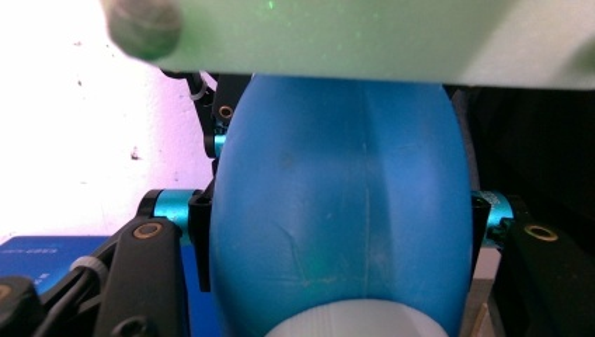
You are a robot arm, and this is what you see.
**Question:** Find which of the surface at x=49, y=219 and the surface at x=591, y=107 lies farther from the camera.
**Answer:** the surface at x=49, y=219

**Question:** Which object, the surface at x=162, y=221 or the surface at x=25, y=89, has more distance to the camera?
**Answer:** the surface at x=25, y=89

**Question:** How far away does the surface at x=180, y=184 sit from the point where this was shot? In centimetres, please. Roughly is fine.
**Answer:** 30 centimeters

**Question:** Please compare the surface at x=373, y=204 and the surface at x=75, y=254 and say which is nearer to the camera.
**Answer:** the surface at x=373, y=204

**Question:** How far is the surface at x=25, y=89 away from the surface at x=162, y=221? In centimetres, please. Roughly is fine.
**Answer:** 28 centimeters

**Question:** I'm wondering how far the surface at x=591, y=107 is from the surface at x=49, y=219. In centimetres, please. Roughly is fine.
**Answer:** 50 centimeters

